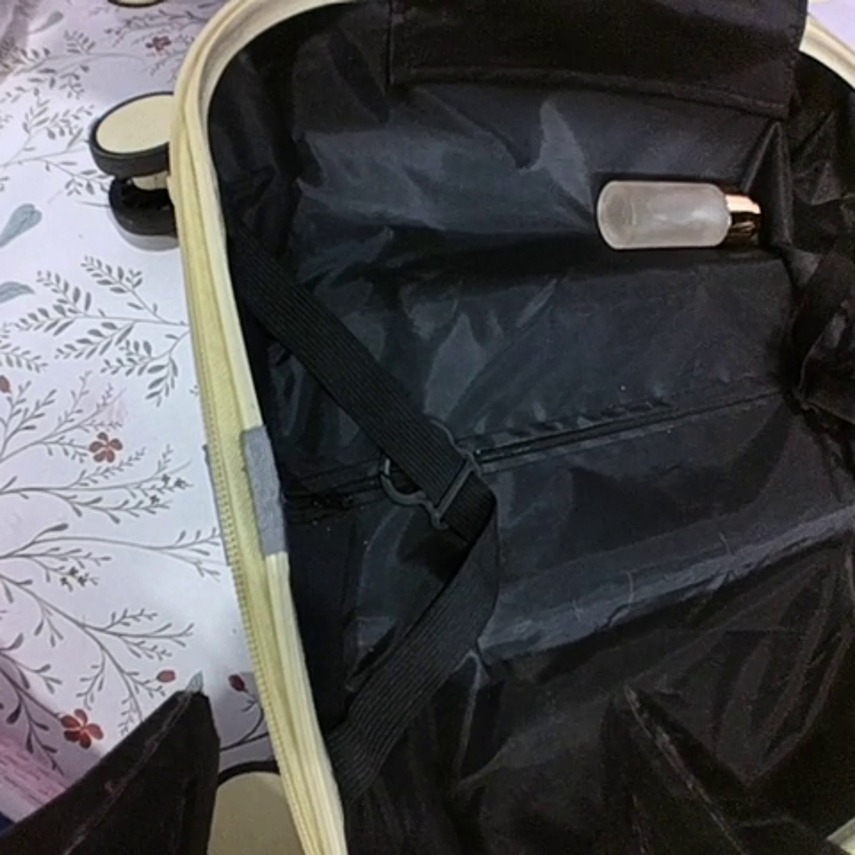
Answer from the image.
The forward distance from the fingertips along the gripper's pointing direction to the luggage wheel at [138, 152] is 0.184 m.
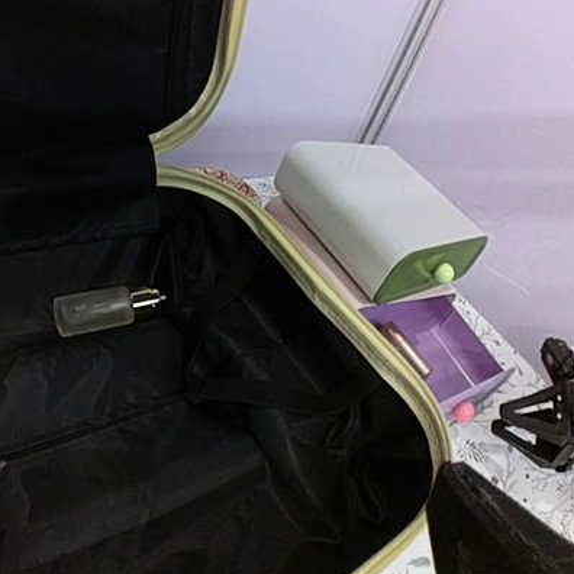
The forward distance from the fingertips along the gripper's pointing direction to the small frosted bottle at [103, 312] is 0.306 m.
